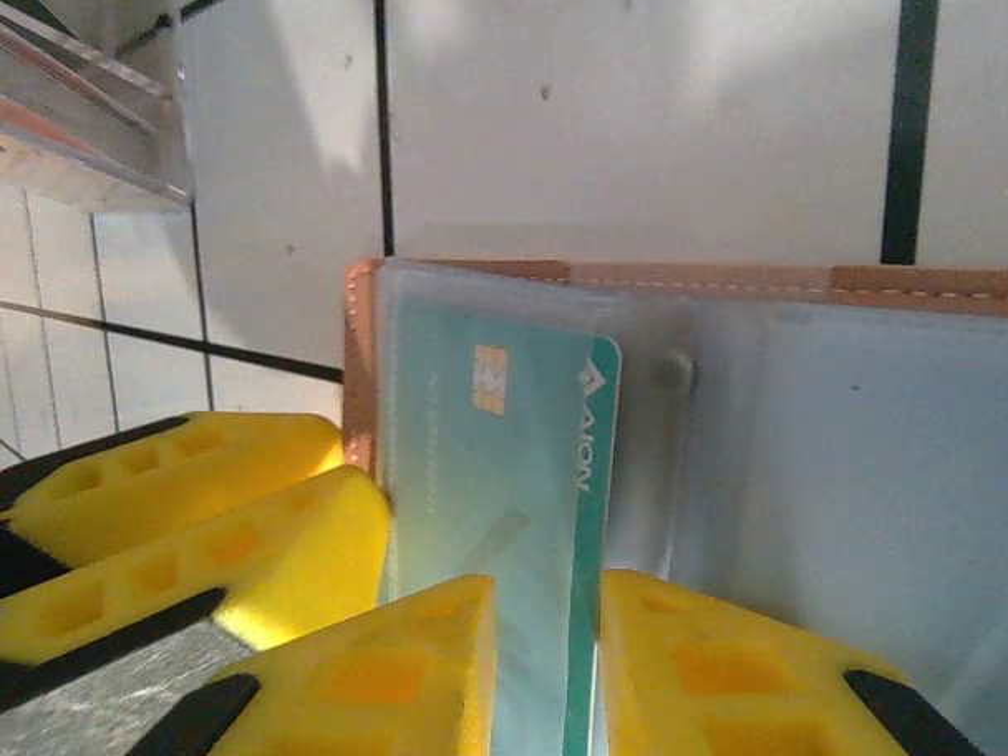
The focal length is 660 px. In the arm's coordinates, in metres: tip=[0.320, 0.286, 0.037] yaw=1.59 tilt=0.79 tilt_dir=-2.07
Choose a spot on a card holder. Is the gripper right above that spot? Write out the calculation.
Card holder: pixel (879, 460)
Where the gripper would land: (569, 592)
Offset right in the image ~ 0.038 m
Offset up in the image ~ 0.024 m
Image right, in the arm's axes = (cos(yaw), sin(yaw)) = (cos(1.59), sin(1.59)) = (-0.019, 1.000)
Image up, in the arm's axes = (-sin(yaw), cos(yaw)) = (-1.000, -0.019)
Move = offset right * image right + offset up * image up = 0.038 * (-0.019, 1.000) + 0.024 * (-1.000, -0.019) = (-0.025, 0.038) m
Goal = tip + move = (0.320, 0.286) + (-0.025, 0.038) = (0.295, 0.324) m
Length of the move = sqrt((-0.025)**2 + 0.038**2) = 0.045 m
Lined up (within 0.02 m)? 0.045 >= 0.02, so no
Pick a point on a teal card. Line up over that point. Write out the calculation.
Teal card: pixel (499, 491)
Where the gripper would land: (569, 592)
Offset right in the image ~ -0.016 m
Offset up in the image ~ 0.012 m
Image right, in the arm's axes = (cos(yaw), sin(yaw)) = (cos(1.59), sin(1.59)) = (-0.019, 1.000)
Image up, in the arm's axes = (-sin(yaw), cos(yaw)) = (-1.000, -0.019)
Move = offset right * image right + offset up * image up = -0.016 * (-0.019, 1.000) + 0.012 * (-1.000, -0.019) = (-0.012, -0.016) m
Goal = tip + move = (0.320, 0.286) + (-0.012, -0.016) = (0.308, 0.270) m
Length of the move = sqrt((-0.012)**2 + (-0.016)**2) = 0.02000 m
Lined up to begin with (within 0.02 m)? 0.02000 >= 0.02, so no
